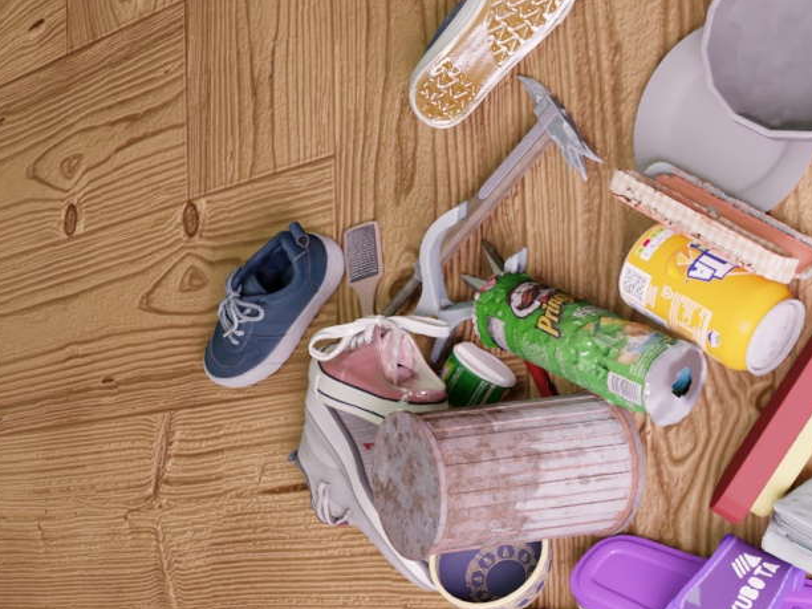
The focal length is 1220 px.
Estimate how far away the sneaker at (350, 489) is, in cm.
122.3
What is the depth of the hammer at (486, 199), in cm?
119.0
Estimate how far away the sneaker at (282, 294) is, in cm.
132.3
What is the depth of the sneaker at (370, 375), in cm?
114.4
